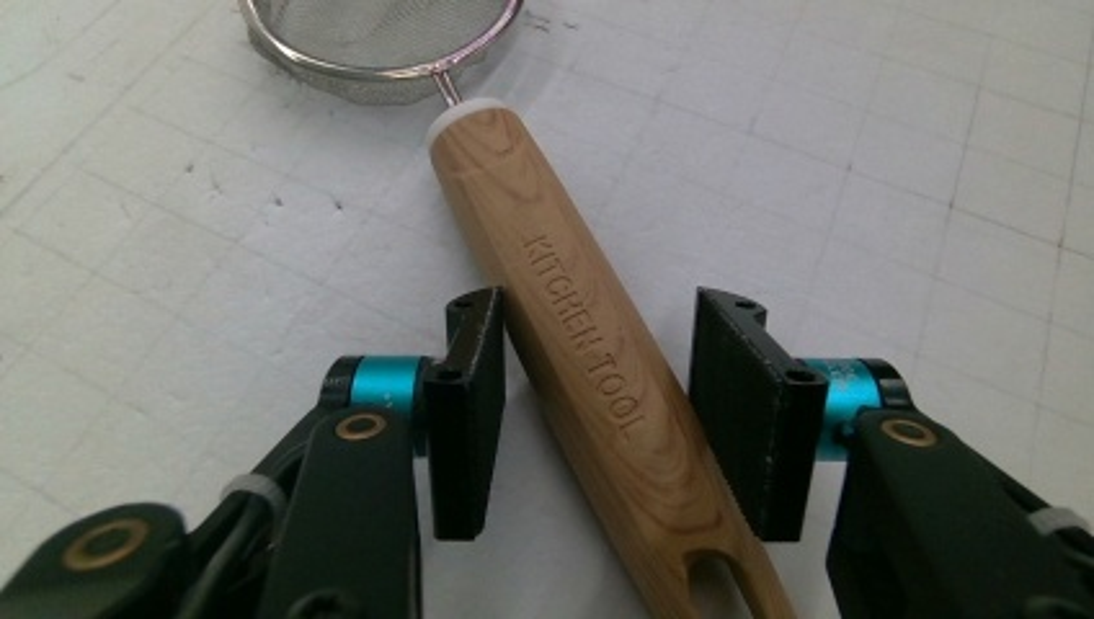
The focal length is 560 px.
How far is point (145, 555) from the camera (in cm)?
4.8
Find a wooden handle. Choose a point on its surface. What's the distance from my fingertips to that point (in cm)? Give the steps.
Where the fingertips would meet: pixel (595, 346), depth ≈ 11.4 cm
Wooden handle: pixel (620, 419), depth ≈ 9.3 cm
Forward = object depth − fingertip depth = 9.3 − 11.4 = -2.1 cm
Right of the fingertips ≈ 0.3 cm
Down from the fingertips ≈ 1.1 cm
Total distance = √(forward² + right² + down²) = √((-2.1)² + 0.3² + 1.1²) = 2.4 cm
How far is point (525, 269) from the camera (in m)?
0.10
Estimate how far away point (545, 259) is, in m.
0.10
